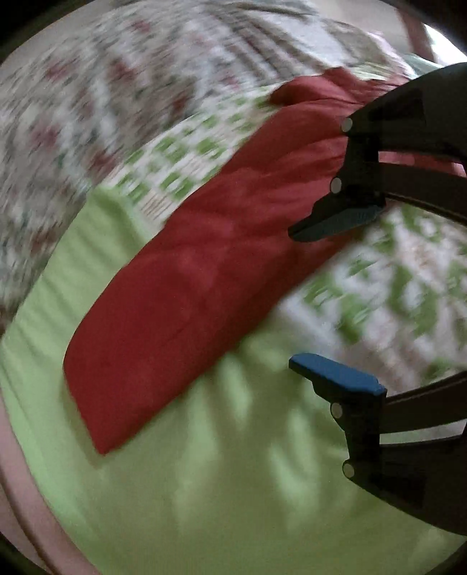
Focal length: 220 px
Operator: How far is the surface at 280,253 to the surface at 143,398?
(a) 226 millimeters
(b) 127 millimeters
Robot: b
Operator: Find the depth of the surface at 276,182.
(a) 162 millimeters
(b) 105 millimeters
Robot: a
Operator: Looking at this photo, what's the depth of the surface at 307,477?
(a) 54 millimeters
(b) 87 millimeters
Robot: b
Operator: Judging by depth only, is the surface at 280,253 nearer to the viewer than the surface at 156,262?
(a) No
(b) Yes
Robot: b
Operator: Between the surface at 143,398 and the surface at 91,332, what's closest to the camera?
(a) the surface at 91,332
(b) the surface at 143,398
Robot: b
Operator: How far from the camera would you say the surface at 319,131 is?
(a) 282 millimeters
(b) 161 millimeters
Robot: b
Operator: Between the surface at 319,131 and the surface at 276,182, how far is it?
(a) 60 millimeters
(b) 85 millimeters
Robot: b
